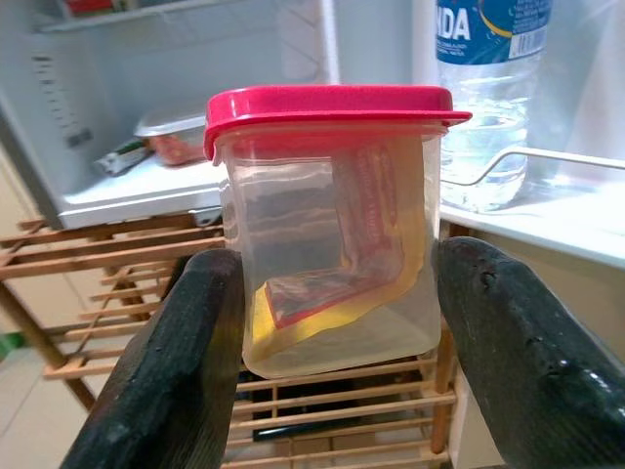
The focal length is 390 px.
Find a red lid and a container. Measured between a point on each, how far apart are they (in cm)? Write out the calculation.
Red lid: at (255, 105), depth ≈ 8.5 cm
Container: at (365, 181), depth ≈ 10.1 cm
Difference across the image ≈ 3.0 cm
Depth difference = 10.1 − 8.5 = 1.6 cm
Straight-line distance = √(difference across the image² + depth difference²) = √(3.0² + 1.6²) = 3.4 cm
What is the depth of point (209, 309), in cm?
6.8
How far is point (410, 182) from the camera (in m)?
0.103
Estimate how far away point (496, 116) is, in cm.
21.9
